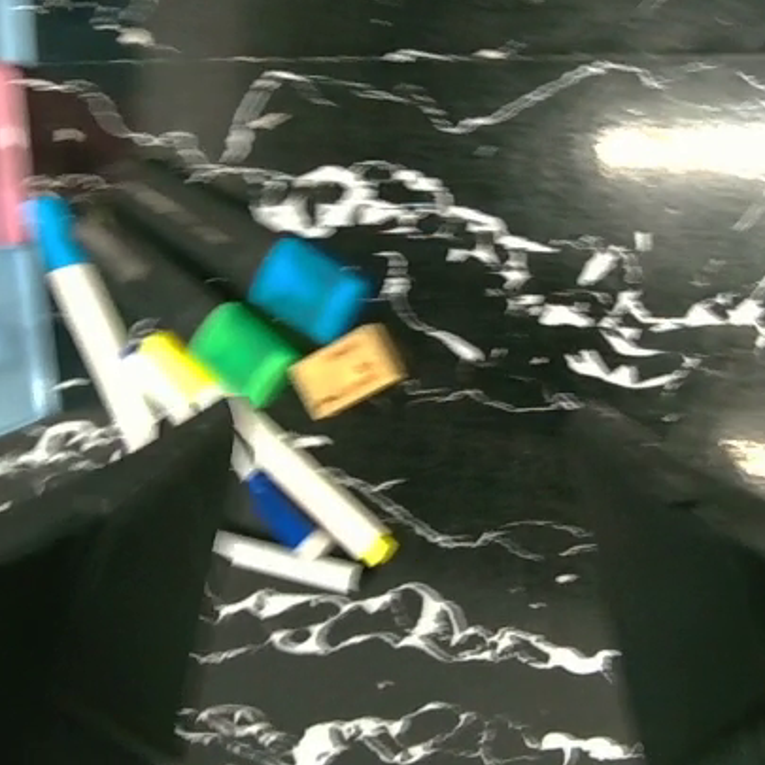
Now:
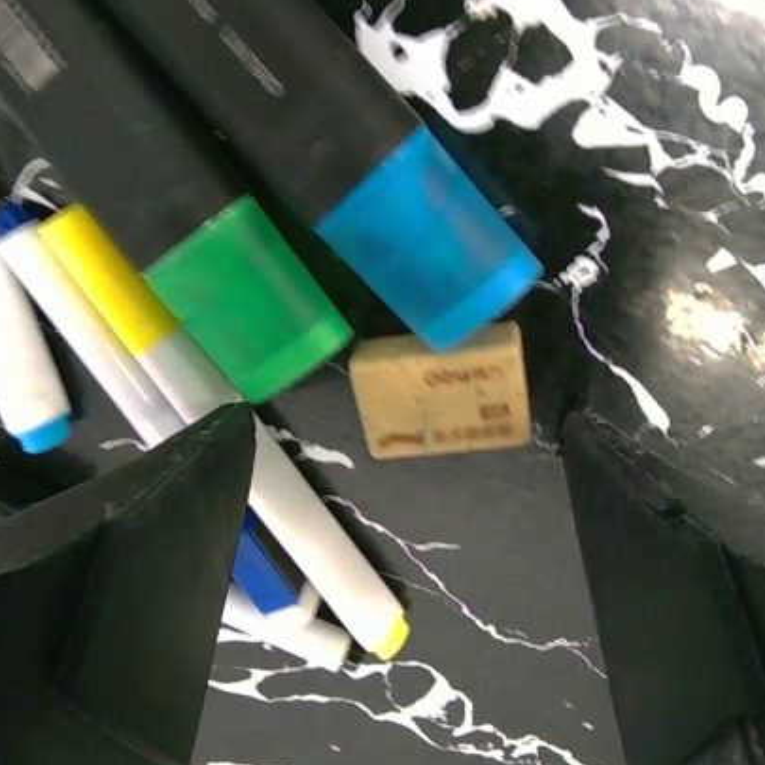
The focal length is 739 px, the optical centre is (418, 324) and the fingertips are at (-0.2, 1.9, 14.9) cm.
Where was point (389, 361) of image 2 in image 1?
[308, 359]
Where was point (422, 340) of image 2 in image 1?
[319, 342]
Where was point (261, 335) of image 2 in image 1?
[244, 365]
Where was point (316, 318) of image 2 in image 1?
[271, 349]
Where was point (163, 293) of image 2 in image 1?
[196, 358]
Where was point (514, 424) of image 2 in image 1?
[377, 371]
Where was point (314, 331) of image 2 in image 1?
[271, 355]
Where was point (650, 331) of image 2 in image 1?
[439, 305]
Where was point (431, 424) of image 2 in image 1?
[336, 385]
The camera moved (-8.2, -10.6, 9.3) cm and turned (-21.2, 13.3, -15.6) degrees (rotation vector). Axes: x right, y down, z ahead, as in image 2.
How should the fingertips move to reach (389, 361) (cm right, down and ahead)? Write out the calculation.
In image 1: (308, 359)
Lens distortion: small
Without the rotation = (308, 359) rotated by (21.2, -13.3, 15.6) degrees = (144, 10)
Disparity in y = 10 − 361 = -351 px
Pixels from centre = 10 − 324 = -314 px
Depth = (focal length × move down − pixels from centre × move ahead) ÷ disparity = (739 × (-10.6) − (-314) × 9.3) ÷ (-351) = (-7833.4 − (-2920.2)) ÷ (-351) = -4913.2 ÷ (-351) = 14.0 cm
Right of the camera = (x − centre x) × depth ÷ focal length = (389 − 418) × 14.0 ÷ 739 = -0.5 cm
Down from the camera = (y − centre y) × depth ÷ focal length = (361 − 324) × 14.0 ÷ 739 = 0.7 cm
From the fingertips = (right, down, depth) − fingertips = (-0.5, 0.7, 14.0) − (-0.2, 1.9, 14.9) = (-0.3, -1.2, -0.9) cm
Is that point where the fingertips would close? maybe
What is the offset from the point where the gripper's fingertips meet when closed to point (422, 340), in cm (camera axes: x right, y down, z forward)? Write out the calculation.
In image 1: (319, 342)
Lens distortion: small
Without the rotation = (319, 342) rotated by (21.2, -13.3, 15.6) degrees = (161, -6)
Disparity in y = -6 − 340 = -346 px
Pixels from centre = -6 − 324 = -330 px
Depth = (focal length × move down − pixels from centre × move ahead) ÷ disparity = (739 × (-10.6) − (-330) × 9.3) ÷ (-346) = (-7833.4 − (-3069)) ÷ (-346) = -4764.4 ÷ (-346) = 13.8 cm
Right of the camera = (x − centre x) × depth ÷ focal length = (422 − 418) × 13.8 ÷ 739 = 0.1 cm
Down from the camera = (y − centre y) × depth ÷ focal length = (340 − 324) × 13.8 ÷ 739 = 0.3 cm
From the fingertips = (right, down, depth) − fingertips = (0.1, 0.3, 13.8) − (-0.2, 1.9, 14.9) = (0.3, -1.6, -1.1) cm
Is that point where the fingertips would close? no
